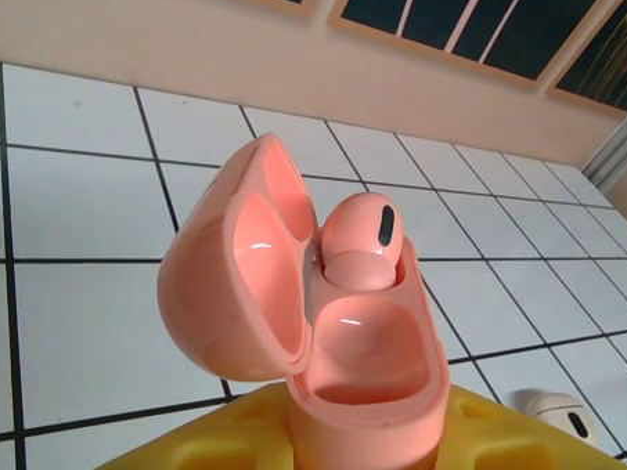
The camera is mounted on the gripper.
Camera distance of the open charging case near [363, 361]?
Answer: roughly 7.9 centimeters
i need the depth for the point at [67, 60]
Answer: roughly 44.1 centimeters
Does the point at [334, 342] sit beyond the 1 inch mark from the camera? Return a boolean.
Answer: true
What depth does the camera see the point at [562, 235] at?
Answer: roughly 64.8 centimeters
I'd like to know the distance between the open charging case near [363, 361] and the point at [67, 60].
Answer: roughly 44.4 centimeters
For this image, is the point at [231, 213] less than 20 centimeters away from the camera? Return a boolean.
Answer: true
